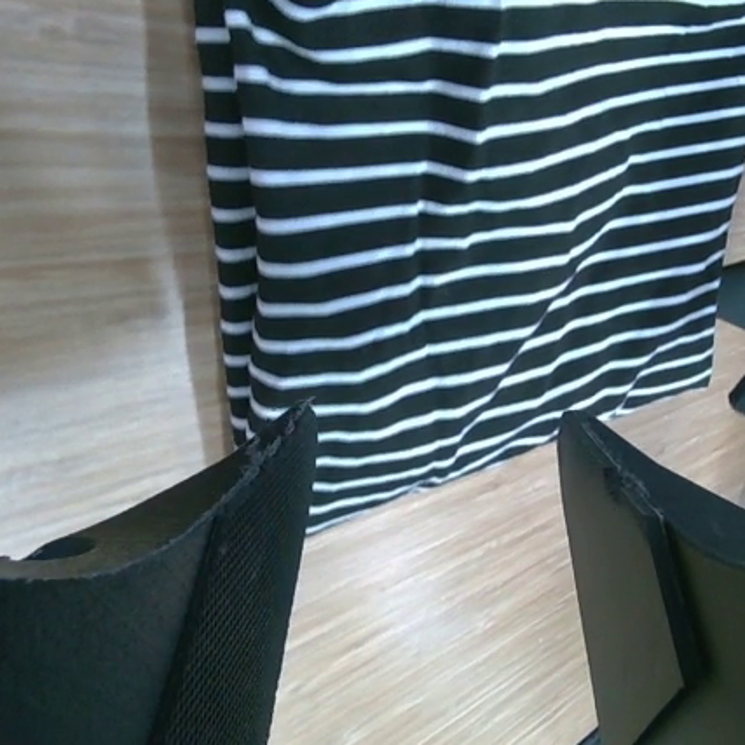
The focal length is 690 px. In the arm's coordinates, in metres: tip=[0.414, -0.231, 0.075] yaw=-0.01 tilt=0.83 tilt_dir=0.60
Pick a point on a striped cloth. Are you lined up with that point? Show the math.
Striped cloth: pixel (480, 112)
Spot straight below the gripper: (355, 361)
Error right in the image ≈ 0.033 m
Error up in the image ≈ 0.058 m
Image right, in the arm's axes = (cos(yaw), sin(yaw)) = (cos(-0.01), sin(-0.01)) = (1.000, -0.010)
Image up, in the arm's axes = (-sin(yaw), cos(yaw)) = (0.010, 1.000)
Move = error right · image right + error up · image up = 0.033 · (1.000, -0.010) + 0.058 · (0.010, 1.000) = (0.034, 0.058) m
New position = tip + move = (0.414, -0.231) + (0.034, 0.058) = (0.448, -0.173) m
Length of the move = √(0.034² + 0.058²) = 0.067 m
Lined up (within 0.02 m)? 0.067 ≥ 0.02, so no
